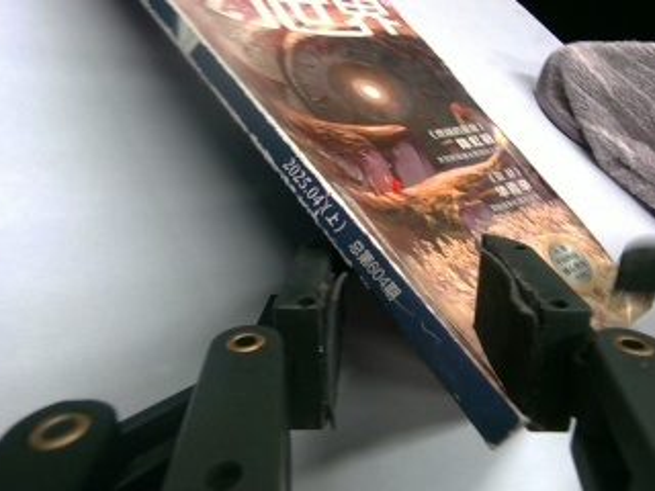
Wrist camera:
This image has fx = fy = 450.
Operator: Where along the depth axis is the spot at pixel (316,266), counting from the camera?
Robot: around 91mm
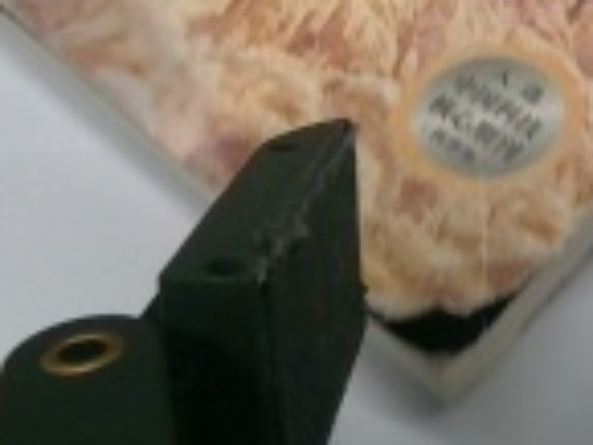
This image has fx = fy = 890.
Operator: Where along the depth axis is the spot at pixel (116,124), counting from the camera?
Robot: around 163mm
